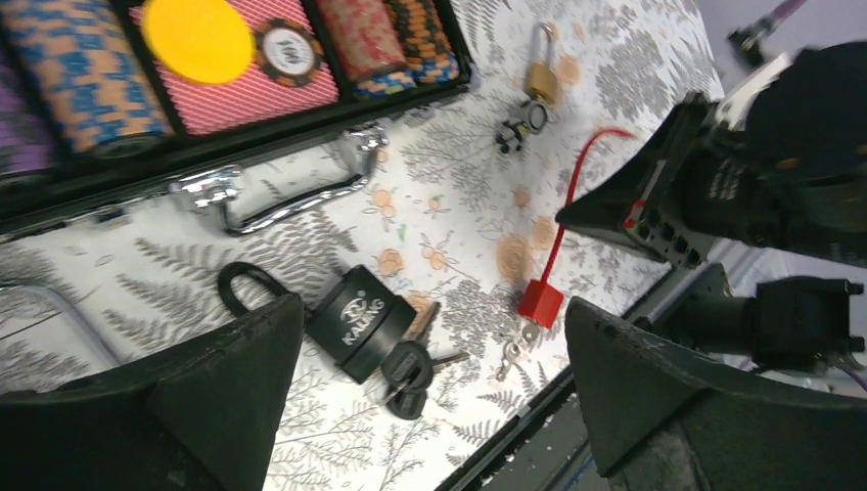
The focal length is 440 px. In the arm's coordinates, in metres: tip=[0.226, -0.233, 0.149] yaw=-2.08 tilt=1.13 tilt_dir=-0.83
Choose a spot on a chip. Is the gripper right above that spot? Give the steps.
Chip: pixel (290, 55)
Spot straight below the gripper: (300, 311)
Error right in the picture: about -0.023 m
Error up in the picture: about 0.143 m
Picture right, in the arm's axes = (cos(yaw), sin(yaw)) = (cos(-2.08), sin(-2.08)) = (-0.487, -0.873)
Picture up, in the arm's axes = (-sin(yaw), cos(yaw)) = (0.873, -0.487)
Move = error right * picture right + error up * picture up = -0.023 * (-0.487, -0.873) + 0.143 * (0.873, -0.487) = (0.136, -0.050) m
Goal = tip + move = (0.226, -0.233) + (0.136, -0.050) = (0.362, -0.283) m
Length of the move = sqrt(0.136^2 + (-0.050)^2) = 0.145 m
Lined up (within 0.02 m)? 0.145 >= 0.02, so no
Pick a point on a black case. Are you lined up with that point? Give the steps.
Black case: pixel (94, 184)
Spot straight below the gripper: (300, 311)
Error right in the picture: about -0.102 m
Error up in the picture: about 0.050 m
Picture right, in the arm's axes = (cos(yaw), sin(yaw)) = (cos(-2.08), sin(-2.08)) = (-0.487, -0.873)
Picture up, in the arm's axes = (-sin(yaw), cos(yaw)) = (0.873, -0.487)
Move = error right * picture right + error up * picture up = -0.102 * (-0.487, -0.873) + 0.050 * (0.873, -0.487) = (0.093, 0.065) m
Goal = tip + move = (0.226, -0.233) + (0.093, 0.065) = (0.319, -0.168) m
Length of the move = sqrt(0.093^2 + 0.065^2) = 0.113 m
Lined up (within 0.02 m)? 0.113 >= 0.02, so no
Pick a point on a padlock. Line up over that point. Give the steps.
Padlock: pixel (543, 86)
Spot straight below the gripper: (300, 311)
Error right in the picture: about 0.199 m
Error up in the picture: about 0.201 m
Picture right, in the arm's axes = (cos(yaw), sin(yaw)) = (cos(-2.08), sin(-2.08)) = (-0.487, -0.873)
Picture up, in the arm's axes = (-sin(yaw), cos(yaw)) = (0.873, -0.487)
Move = error right * picture right + error up * picture up = 0.199 * (-0.487, -0.873) + 0.201 * (0.873, -0.487) = (0.079, -0.272) m
Goal = tip + move = (0.226, -0.233) + (0.079, -0.272) = (0.305, -0.505) m
Length of the move = sqrt(0.079^2 + (-0.272)^2) = 0.283 m
Lined up to begin with (within 0.02 m)? 0.283 >= 0.02, so no
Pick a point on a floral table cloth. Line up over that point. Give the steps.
Floral table cloth: pixel (447, 227)
Spot straight below the gripper: (300, 311)
Error right in the picture: about 0.106 m
Error up in the picture: about 0.064 m
Picture right, in the arm's axes = (cos(yaw), sin(yaw)) = (cos(-2.08), sin(-2.08)) = (-0.487, -0.873)
Picture up, in the arm's axes = (-sin(yaw), cos(yaw)) = (0.873, -0.487)
Move = error right * picture right + error up * picture up = 0.106 * (-0.487, -0.873) + 0.064 * (0.873, -0.487) = (0.004, -0.124) m
Goal = tip + move = (0.226, -0.233) + (0.004, -0.124) = (0.230, -0.357) m
Length of the move = sqrt(0.004^2 + (-0.124)^2) = 0.124 m
Lined up to begin with (within 0.02 m)? 0.124 >= 0.02, so no
